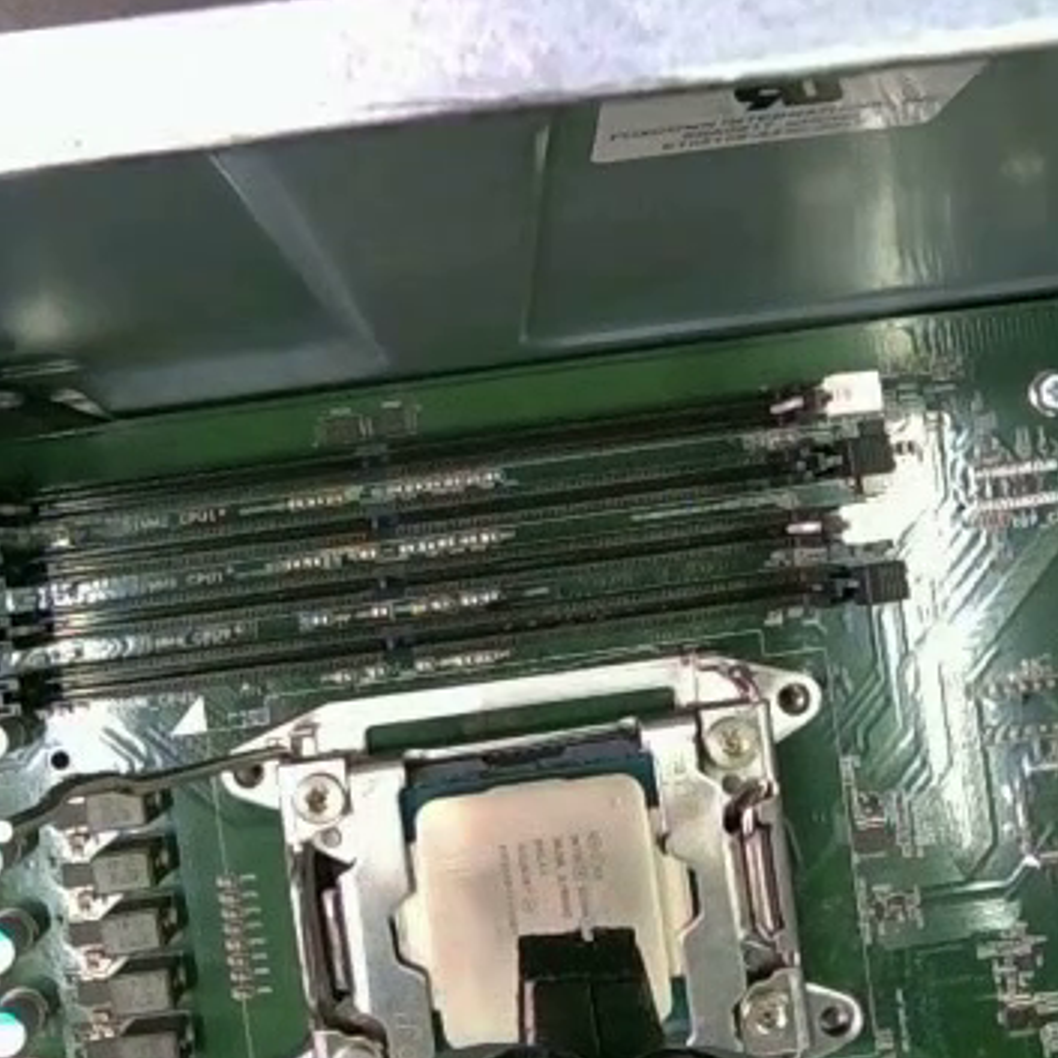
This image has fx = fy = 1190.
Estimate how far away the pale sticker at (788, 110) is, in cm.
9.6
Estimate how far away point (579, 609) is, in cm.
20.3
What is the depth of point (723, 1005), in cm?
19.6
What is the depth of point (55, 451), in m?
0.20
